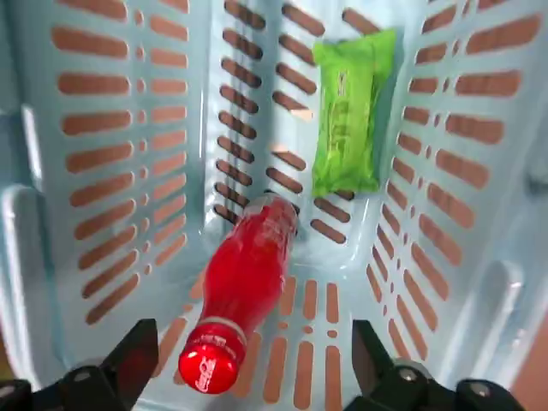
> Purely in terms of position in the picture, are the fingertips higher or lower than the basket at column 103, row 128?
Lower.
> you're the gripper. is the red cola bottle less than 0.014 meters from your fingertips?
Nope.
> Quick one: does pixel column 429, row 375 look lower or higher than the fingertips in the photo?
Lower.
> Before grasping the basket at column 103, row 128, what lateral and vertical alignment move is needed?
Left 0.088 meters, up 0.094 meters.
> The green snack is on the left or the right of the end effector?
Right.
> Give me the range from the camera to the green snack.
0.243 meters.
